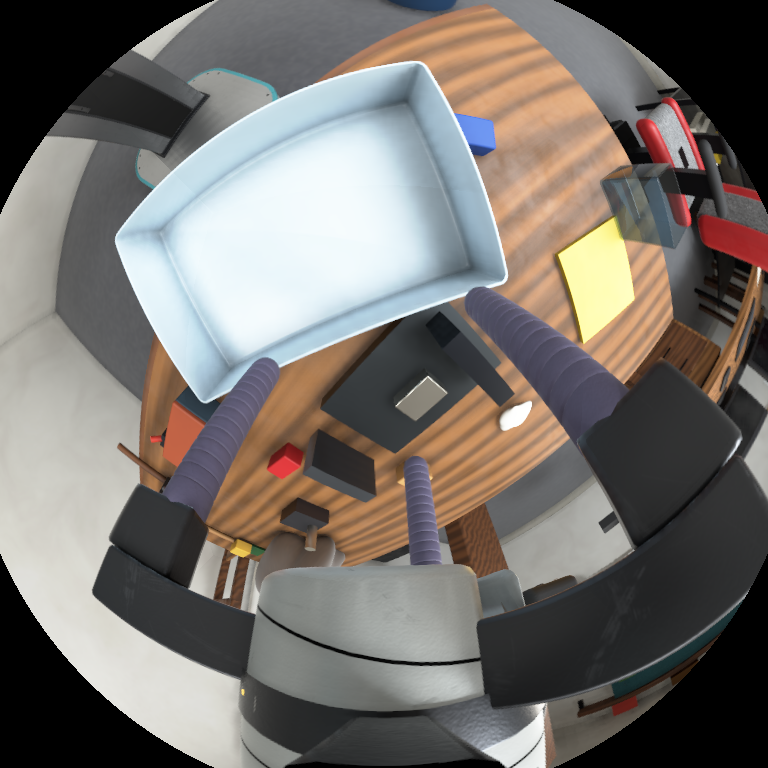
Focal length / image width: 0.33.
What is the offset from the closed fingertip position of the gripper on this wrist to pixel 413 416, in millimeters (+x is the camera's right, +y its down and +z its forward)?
(32, 35, 135)

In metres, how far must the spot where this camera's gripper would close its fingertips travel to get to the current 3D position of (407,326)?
0.116

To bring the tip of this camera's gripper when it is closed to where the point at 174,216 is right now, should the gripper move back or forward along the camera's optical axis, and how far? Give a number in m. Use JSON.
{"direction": "forward", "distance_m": 0.020}

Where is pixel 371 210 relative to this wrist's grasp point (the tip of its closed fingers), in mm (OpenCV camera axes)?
(-13, -161, 55)

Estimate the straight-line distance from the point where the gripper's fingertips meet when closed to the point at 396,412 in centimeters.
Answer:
15.7

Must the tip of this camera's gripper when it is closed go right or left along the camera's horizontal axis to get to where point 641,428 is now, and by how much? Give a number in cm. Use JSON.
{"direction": "right", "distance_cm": 4.0}

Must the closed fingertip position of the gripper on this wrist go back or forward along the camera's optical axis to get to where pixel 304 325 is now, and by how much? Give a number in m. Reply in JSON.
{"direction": "forward", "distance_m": 0.109}

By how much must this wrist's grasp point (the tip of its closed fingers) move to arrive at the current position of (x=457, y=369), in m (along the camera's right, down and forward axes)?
(0.080, -0.016, 0.129)

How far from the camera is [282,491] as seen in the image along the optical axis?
40.0cm

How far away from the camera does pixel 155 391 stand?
27.5 centimetres

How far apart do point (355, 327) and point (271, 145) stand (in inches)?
7.95

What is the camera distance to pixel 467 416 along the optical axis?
33.6 centimetres

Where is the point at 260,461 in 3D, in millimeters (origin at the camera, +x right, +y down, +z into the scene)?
(-196, 123, 356)

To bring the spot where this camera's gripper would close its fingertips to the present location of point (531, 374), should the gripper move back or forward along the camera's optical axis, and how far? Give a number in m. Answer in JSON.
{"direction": "back", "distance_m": 0.084}

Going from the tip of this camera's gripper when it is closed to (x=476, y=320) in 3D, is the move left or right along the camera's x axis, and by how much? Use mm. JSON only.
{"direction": "right", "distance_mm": 37}

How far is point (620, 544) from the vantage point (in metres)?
1.319

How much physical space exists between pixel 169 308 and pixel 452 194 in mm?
296

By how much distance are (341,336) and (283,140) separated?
20.5cm

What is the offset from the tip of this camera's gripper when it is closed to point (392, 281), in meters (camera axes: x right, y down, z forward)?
(0.007, -0.101, 0.093)

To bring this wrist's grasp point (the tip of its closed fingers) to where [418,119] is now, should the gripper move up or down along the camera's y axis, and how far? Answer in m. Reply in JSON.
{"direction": "up", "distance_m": 0.245}
